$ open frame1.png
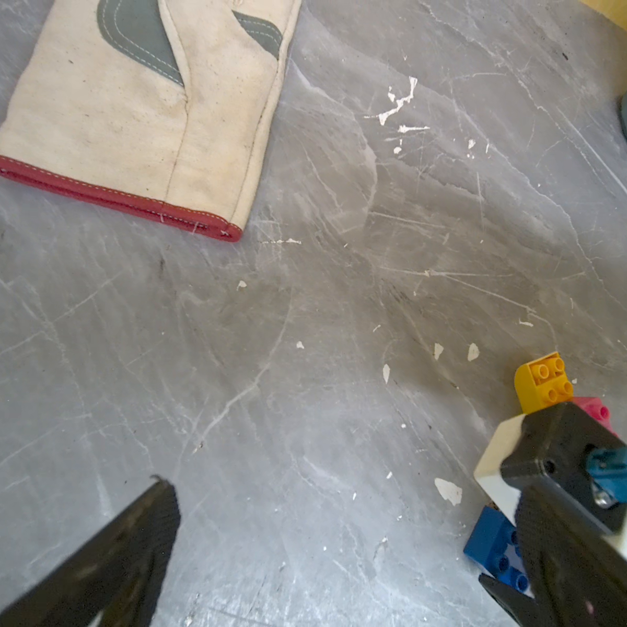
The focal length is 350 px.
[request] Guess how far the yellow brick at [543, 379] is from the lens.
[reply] Roughly 9.7 inches
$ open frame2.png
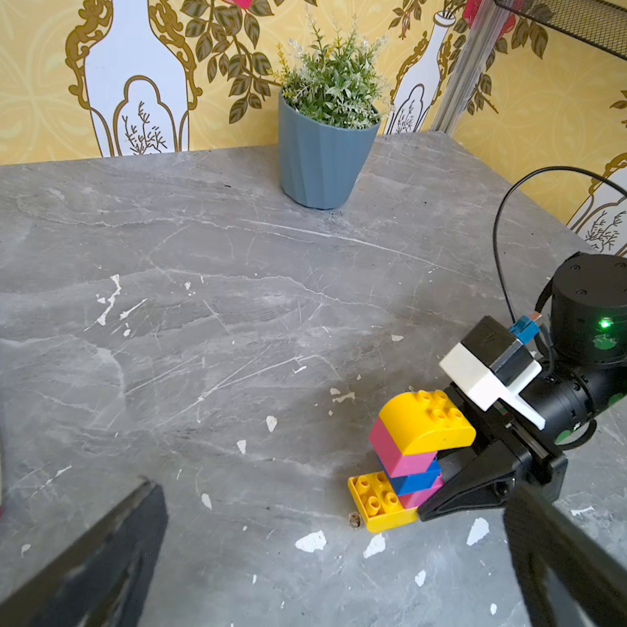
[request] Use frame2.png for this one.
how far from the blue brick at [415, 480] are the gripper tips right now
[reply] Roughly 6.4 inches
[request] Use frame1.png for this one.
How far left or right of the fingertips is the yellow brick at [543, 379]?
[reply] Right: 5.6 inches
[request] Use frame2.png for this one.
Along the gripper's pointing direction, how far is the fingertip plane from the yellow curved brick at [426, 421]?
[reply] Roughly 3.7 inches
